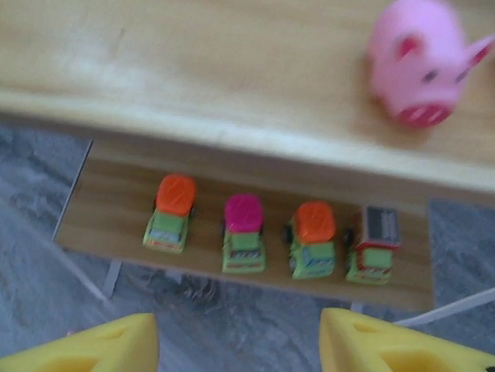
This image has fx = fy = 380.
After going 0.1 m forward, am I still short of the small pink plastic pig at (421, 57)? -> No
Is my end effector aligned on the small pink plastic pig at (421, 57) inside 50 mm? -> No
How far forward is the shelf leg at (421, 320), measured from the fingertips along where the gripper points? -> 148 mm
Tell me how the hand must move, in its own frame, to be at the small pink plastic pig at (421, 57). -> 59 mm to the right, then 57 mm up, then 59 mm forward
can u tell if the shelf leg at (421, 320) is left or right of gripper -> Right
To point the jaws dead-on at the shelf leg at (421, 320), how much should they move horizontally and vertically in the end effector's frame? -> 142 mm to the right, then 146 mm down
